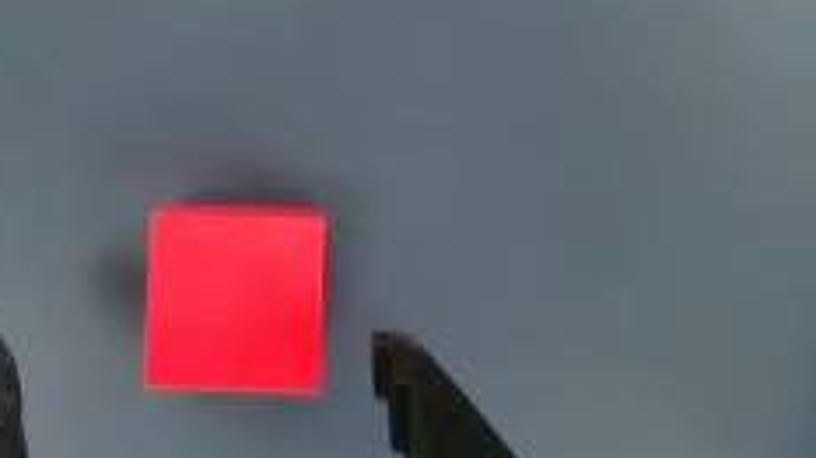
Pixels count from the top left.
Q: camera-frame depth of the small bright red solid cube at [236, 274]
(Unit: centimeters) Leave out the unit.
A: 14.6
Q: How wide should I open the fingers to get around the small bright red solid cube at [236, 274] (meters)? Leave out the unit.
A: 0.030
